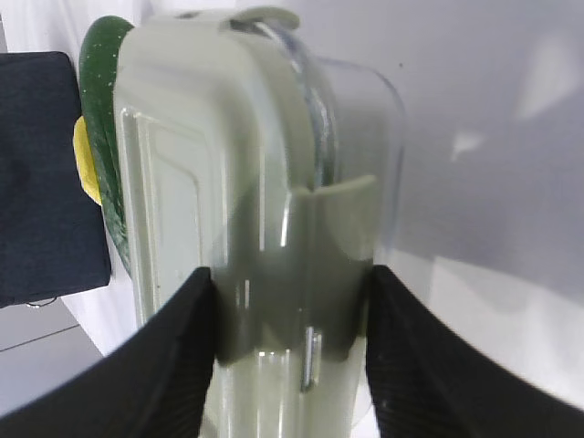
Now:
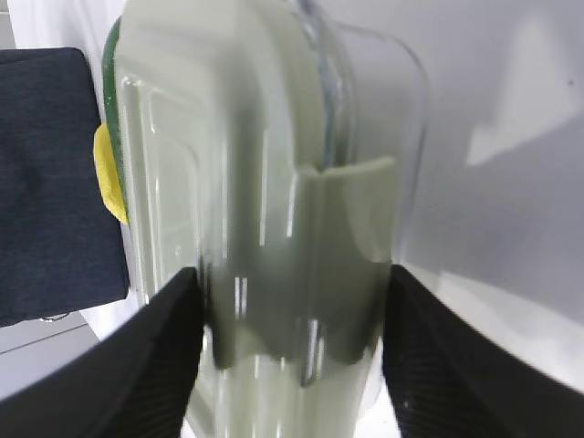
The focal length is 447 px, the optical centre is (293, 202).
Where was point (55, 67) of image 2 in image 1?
[42, 69]
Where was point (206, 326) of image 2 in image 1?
moved
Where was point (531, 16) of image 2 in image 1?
[377, 13]
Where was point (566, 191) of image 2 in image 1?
[405, 141]
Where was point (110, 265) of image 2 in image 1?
[93, 253]
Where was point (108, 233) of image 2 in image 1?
[91, 222]
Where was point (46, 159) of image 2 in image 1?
[34, 153]
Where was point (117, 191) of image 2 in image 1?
[93, 175]
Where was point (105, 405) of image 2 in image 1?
on the gripper
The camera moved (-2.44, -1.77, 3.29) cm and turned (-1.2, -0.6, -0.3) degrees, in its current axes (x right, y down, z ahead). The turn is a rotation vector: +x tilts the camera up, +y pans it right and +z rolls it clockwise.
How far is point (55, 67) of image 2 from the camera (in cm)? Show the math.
In image 1: (42, 69)
Lens distortion: small
Corrected for the turn = (42, 69) rotated by (1.2, 0.6, 0.3) degrees = (47, 58)
Shift in y = 58 - 67 = -9 px, too small to triangulate
Estimated depth ≈ 37.6 cm
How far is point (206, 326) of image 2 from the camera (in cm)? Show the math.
In image 1: it moved, so can't triangulate
Estimated depth ≈ 11.5 cm
